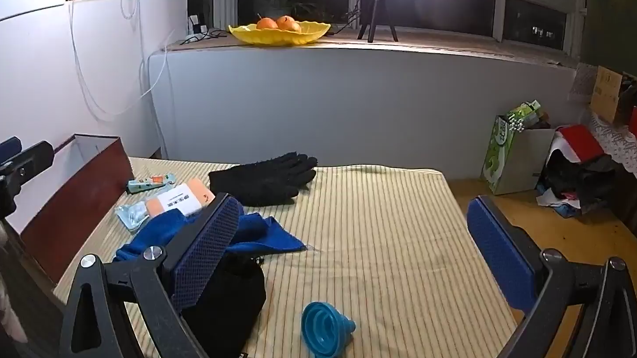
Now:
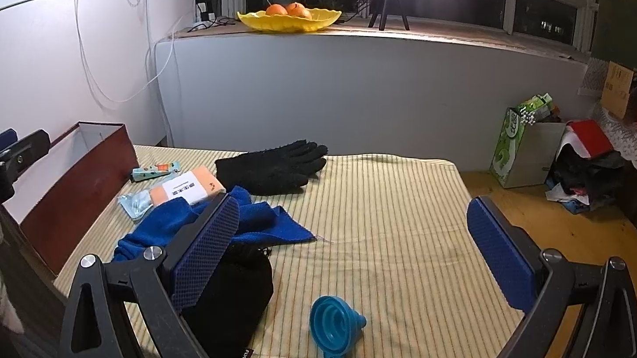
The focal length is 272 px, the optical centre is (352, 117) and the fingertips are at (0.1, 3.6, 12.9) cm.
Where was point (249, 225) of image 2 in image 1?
[242, 235]
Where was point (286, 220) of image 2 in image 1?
[277, 230]
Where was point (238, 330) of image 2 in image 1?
[232, 338]
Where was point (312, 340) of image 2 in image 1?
[304, 344]
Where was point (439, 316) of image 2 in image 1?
[427, 321]
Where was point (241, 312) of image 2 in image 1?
[235, 320]
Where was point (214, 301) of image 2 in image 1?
[211, 307]
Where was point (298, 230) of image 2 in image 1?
[289, 240]
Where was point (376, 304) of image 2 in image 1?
[365, 310]
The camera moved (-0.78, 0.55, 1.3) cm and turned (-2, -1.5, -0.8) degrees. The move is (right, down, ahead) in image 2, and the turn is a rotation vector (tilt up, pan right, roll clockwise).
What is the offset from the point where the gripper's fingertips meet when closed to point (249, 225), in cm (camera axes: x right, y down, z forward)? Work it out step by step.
In image 1: (242, 235)
Lens distortion: too large to triangulate
Depth by eye ~ 31.4 cm
Right of the camera ~ -13.5 cm
Down from the camera ~ 14.0 cm
Offset = (right, down, depth) - fingertips = (-13.5, 14.0, 31.4) - (0.1, 3.6, 12.9) = (-13.6, 10.4, 18.5) cm
Would the fingertips close on that exact spot? no
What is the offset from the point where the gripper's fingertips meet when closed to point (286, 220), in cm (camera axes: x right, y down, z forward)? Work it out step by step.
In image 1: (277, 230)
Lens distortion: small
Corrected for the turn = (277, 230) rotated by (2, 1.5, 0.8) degrees = (284, 217)
Shift in y = 217 - 220 = -3 px, too small to triangulate
Depth by eye ~ 34.5 cm
Right of the camera ~ -9.1 cm
Down from the camera ~ 14.1 cm
Offset = (right, down, depth) - fingertips = (-9.1, 14.1, 34.5) - (0.1, 3.6, 12.9) = (-9.2, 10.5, 21.6) cm
Would the fingertips close on that exact spot? no
